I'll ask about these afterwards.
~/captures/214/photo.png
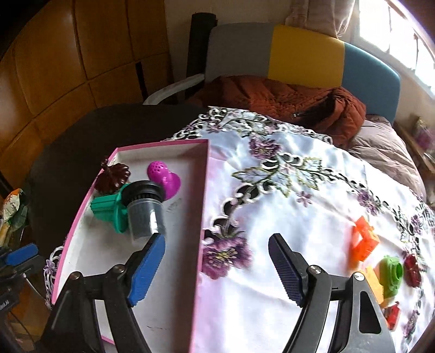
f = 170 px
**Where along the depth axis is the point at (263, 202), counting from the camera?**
approx. 0.214 metres

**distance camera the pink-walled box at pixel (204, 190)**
approx. 0.192 metres

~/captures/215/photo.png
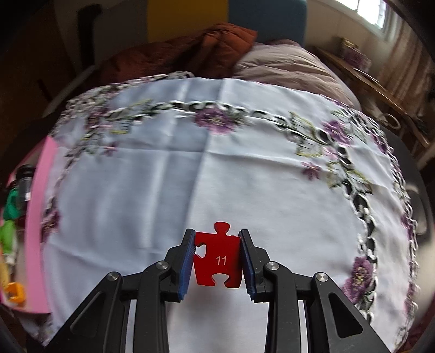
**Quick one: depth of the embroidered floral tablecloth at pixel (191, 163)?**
approx. 0.180 metres

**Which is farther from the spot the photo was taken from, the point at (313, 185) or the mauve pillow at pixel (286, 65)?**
the mauve pillow at pixel (286, 65)

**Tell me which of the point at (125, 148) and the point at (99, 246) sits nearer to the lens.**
the point at (99, 246)

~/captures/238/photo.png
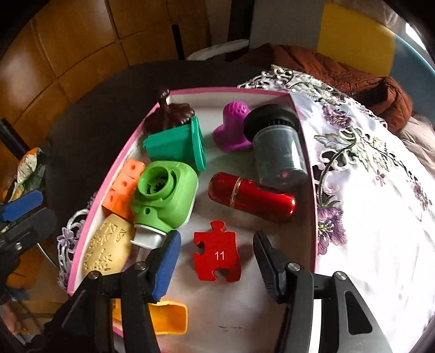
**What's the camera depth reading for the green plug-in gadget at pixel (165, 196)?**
approx. 0.116 metres

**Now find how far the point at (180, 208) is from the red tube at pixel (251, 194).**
approx. 0.052 metres

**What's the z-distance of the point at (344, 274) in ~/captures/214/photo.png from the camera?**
approx. 0.145 metres

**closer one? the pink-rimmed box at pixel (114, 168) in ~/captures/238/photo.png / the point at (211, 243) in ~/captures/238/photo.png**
the point at (211, 243) in ~/captures/238/photo.png

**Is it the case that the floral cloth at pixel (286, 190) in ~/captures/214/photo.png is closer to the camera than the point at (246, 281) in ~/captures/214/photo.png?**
nope

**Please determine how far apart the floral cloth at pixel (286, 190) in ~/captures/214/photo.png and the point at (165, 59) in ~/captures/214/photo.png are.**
approx. 1.410 metres

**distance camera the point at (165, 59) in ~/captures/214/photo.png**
approx. 1.006 metres

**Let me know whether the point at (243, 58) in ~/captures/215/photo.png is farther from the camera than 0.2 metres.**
yep

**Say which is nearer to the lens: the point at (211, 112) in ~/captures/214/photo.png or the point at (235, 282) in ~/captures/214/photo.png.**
the point at (235, 282) in ~/captures/214/photo.png

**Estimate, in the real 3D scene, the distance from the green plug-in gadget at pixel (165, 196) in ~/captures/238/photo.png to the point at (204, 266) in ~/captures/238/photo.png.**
approx. 0.058 metres

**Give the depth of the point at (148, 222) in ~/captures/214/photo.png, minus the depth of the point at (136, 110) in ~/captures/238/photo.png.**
-0.106 metres

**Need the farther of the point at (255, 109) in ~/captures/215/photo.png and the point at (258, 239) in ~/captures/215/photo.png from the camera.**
the point at (255, 109) in ~/captures/215/photo.png

